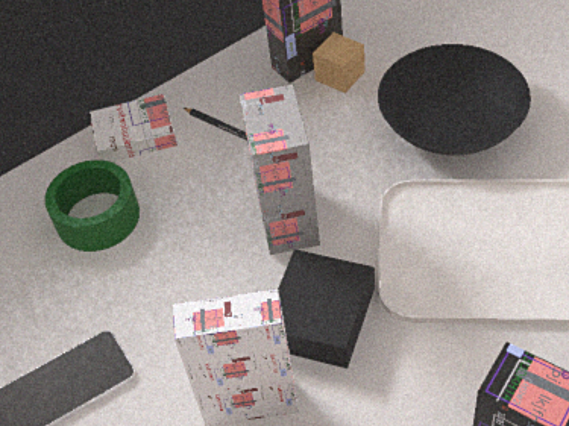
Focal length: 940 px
camera range to the phone located at 59,388:
39 in.
distant one of pixel 269,350, pixel 132,152:
Pixel 132,152.
Euclidean distance pixel 12,323 to the phone located at 59,388:
4 in.
pixel 93,404 ↔ pixel 269,350 distance:
9 in.
camera depth of pixel 469,199:
43 in.
